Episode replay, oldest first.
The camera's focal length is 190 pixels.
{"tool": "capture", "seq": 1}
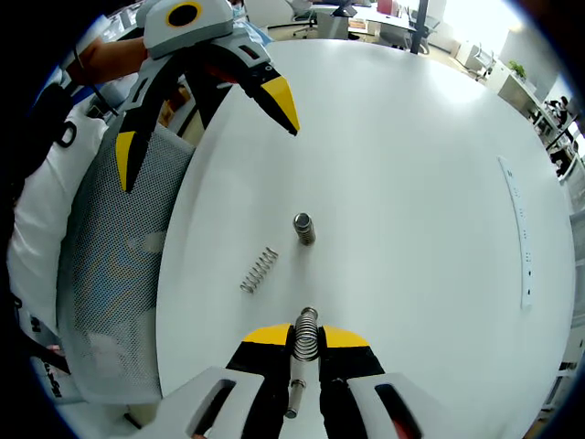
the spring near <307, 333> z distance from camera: 3.8 in
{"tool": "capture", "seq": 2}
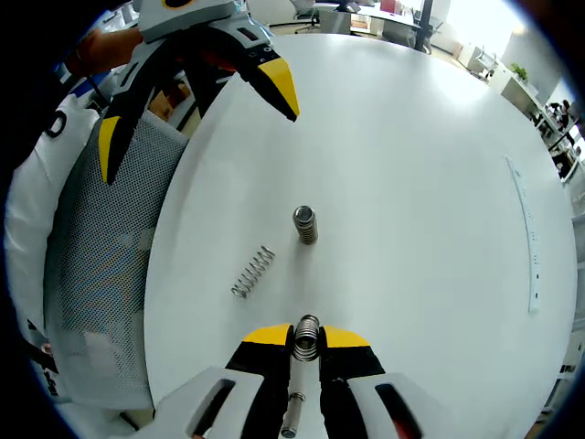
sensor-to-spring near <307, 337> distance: 3.7 in
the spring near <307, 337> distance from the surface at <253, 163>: 7.5 in
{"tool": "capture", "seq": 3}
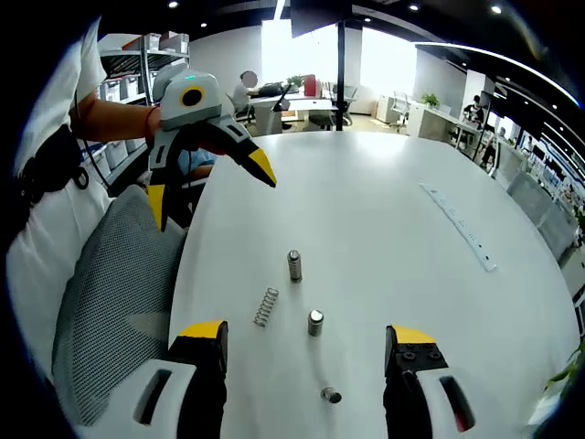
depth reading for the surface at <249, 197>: 16.0 in
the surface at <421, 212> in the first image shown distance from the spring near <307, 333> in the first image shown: 7.6 in
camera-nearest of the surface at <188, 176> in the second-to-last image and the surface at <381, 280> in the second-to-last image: The surface at <381, 280> in the second-to-last image
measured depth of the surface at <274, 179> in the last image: 8.5 in
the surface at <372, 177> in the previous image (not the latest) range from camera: 7.6 in
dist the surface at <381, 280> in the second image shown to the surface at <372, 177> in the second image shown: 4.2 in
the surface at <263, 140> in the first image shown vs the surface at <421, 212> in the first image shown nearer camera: The surface at <421, 212> in the first image shown
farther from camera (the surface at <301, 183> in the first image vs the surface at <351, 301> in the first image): The surface at <301, 183> in the first image
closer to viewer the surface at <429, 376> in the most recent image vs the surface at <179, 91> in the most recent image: The surface at <429, 376> in the most recent image
